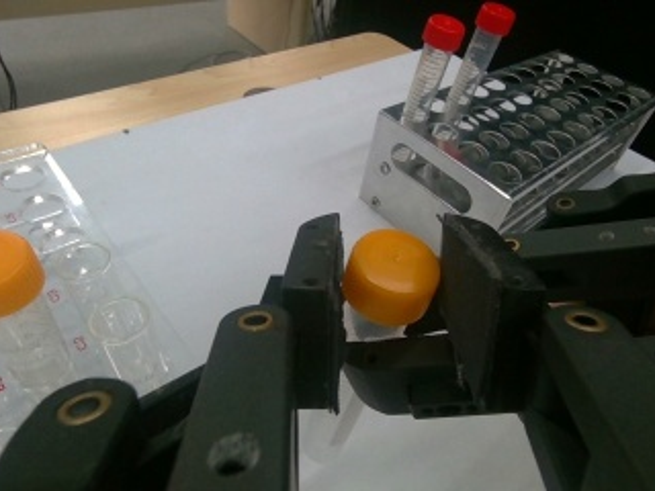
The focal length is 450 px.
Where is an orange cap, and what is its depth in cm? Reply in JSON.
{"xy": [389, 277], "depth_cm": 9.6}
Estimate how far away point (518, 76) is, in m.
0.355
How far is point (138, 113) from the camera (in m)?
0.402
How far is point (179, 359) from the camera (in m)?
0.151
